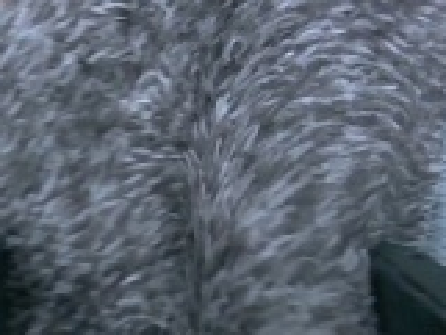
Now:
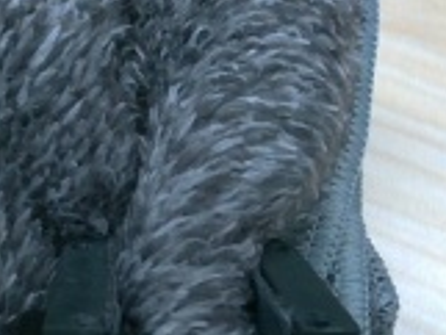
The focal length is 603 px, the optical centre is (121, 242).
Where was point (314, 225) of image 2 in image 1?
moved
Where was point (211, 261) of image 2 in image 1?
moved
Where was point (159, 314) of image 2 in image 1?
moved
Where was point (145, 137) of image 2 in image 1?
moved
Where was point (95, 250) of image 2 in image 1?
moved
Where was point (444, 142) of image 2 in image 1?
out of view
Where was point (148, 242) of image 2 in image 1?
moved
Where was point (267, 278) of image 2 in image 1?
on the gripper
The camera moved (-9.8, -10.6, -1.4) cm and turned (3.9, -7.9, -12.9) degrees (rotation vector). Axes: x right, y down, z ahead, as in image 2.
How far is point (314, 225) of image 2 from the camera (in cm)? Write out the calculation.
Same point in image 1: it moved, so can't triangulate
Depth by eye: about 11.1 cm
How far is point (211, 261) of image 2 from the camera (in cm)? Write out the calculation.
Same point in image 1: it moved, so can't triangulate
Depth by eye: about 9.2 cm
